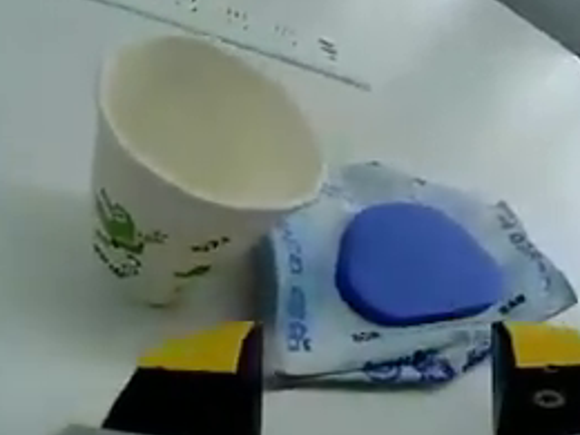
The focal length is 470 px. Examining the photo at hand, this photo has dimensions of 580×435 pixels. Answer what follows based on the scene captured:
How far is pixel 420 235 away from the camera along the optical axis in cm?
25.7

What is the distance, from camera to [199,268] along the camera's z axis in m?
0.155

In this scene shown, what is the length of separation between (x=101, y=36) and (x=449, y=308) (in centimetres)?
24.4

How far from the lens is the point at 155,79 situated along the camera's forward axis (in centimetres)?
14.5

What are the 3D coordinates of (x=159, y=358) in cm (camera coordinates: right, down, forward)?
(-3.0, 3.2, 10.0)

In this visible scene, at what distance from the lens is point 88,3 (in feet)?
0.829

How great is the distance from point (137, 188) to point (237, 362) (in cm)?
5.3

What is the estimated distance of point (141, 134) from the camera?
0.153 meters

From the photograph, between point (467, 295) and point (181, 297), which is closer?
point (181, 297)

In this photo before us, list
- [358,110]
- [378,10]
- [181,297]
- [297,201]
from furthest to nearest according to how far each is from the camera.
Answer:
[378,10], [358,110], [181,297], [297,201]

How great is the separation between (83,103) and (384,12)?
400 mm

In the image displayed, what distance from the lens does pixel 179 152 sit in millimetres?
165

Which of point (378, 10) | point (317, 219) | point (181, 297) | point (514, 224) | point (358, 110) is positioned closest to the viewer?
point (181, 297)

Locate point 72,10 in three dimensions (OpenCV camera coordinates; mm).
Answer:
(-137, -115, 243)

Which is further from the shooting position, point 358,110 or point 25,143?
point 358,110

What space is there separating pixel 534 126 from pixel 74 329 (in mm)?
570

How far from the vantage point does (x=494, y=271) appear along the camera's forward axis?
0.869ft

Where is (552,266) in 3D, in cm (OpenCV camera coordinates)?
(17.4, 4.0, 28.3)

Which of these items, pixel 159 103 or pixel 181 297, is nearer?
pixel 159 103

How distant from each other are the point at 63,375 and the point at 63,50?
0.168 metres

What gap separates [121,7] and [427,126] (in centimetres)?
26.0

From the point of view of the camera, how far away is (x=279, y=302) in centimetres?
18.4

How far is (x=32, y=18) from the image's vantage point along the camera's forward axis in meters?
0.222
